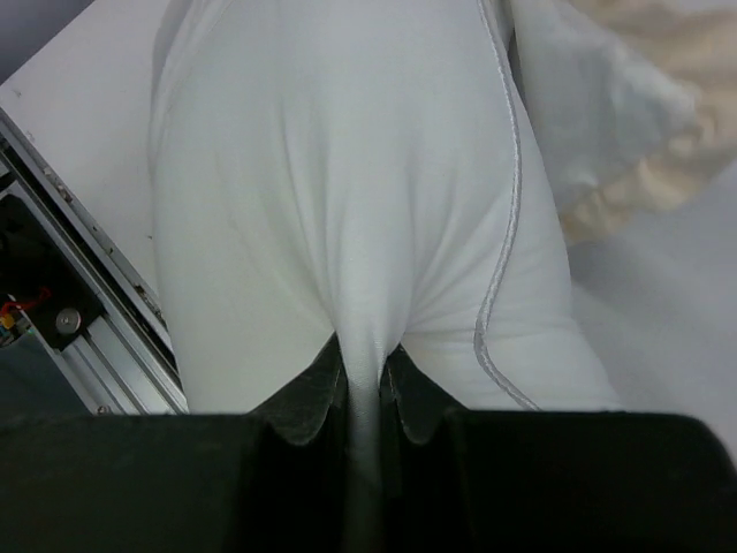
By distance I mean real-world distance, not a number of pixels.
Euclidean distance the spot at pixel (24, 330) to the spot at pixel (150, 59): 345 mm.
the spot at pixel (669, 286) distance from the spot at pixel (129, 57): 647 mm.
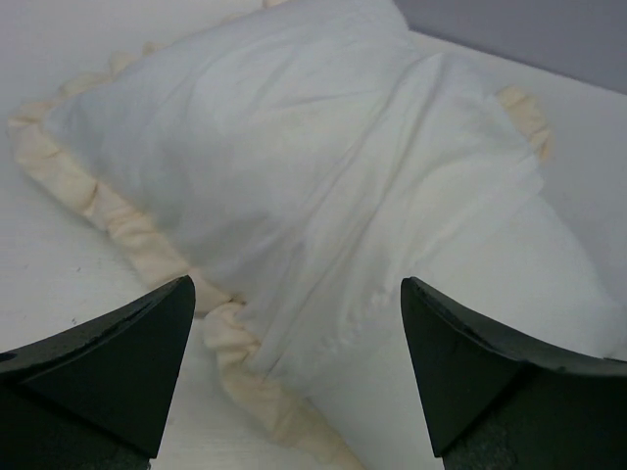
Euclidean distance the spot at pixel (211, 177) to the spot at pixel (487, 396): 244 mm.
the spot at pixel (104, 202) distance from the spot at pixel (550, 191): 633 mm.
